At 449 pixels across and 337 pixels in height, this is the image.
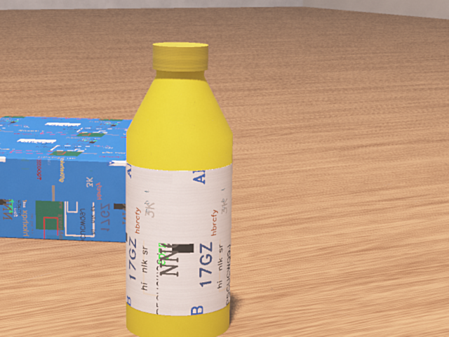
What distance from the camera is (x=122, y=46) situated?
96.88 inches

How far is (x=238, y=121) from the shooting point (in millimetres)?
1396

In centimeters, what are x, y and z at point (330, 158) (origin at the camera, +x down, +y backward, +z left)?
(-1.1, -115.7, -11.0)

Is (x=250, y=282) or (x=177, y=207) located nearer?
(x=177, y=207)

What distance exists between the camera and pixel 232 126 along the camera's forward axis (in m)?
1.356

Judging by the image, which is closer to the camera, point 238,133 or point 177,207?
point 177,207

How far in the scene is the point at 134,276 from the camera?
23.96 inches

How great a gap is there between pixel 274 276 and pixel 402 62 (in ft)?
5.035

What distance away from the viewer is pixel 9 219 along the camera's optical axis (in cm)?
81.2

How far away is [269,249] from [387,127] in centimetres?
61.0

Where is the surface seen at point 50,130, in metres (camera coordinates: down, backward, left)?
(-0.032, -0.927, 0.144)

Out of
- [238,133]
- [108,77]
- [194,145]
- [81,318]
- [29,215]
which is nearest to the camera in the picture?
[194,145]

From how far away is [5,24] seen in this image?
3.125 m

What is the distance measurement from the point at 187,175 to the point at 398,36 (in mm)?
2421

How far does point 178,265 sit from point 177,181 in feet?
0.149

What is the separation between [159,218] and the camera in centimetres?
59.2

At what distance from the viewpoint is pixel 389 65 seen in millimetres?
2144
